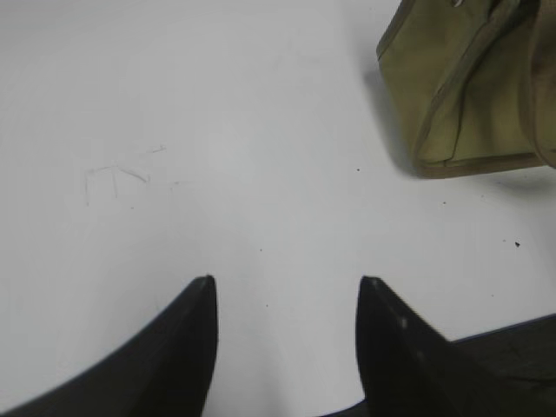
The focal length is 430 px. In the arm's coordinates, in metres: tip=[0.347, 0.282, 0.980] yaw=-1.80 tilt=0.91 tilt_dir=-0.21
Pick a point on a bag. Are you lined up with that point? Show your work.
Bag: at (460, 87)
Spot straight below the gripper: (290, 396)
Gap right in the image ≈ 0.125 m
Gap up in the image ≈ 0.194 m
Image right, in the arm's axes = (cos(yaw), sin(yaw)) = (cos(-1.80), sin(-1.80)) = (-0.227, -0.974)
Image up, in the arm's axes = (-sin(yaw), cos(yaw)) = (0.974, -0.227)
Move = gap right × image right + gap up × image up = 0.125 × (-0.227, -0.974) + 0.194 × (0.974, -0.227) = (0.161, -0.166) m
New position = tip + move = (0.347, 0.282) + (0.161, -0.166) = (0.508, 0.116) m
Length of the move = √(0.161² + (-0.166)²) = 0.231 m
Lined up (within 0.02 m)? 0.231 ≥ 0.02, so no
